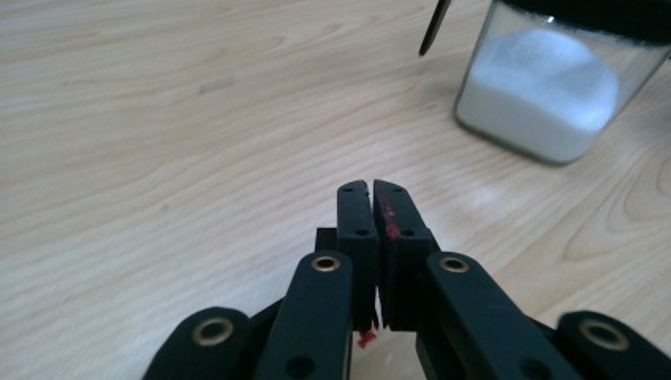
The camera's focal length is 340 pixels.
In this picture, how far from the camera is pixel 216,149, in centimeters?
Roughly 17.5 centimeters from the viewpoint.
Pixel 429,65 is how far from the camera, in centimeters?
Roughly 23.6 centimeters.
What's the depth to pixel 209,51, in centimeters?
23.4 centimeters from the camera.
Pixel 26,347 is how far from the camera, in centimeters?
Somewhere near 11.3 centimeters.
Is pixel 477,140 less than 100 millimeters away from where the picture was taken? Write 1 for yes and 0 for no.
0
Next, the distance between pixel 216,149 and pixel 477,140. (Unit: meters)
About 0.140 meters apart.
